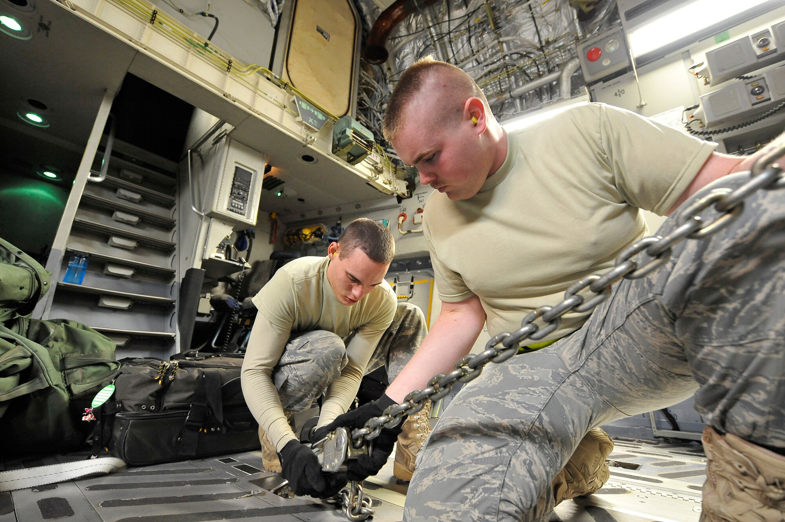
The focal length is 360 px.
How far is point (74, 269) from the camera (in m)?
3.266
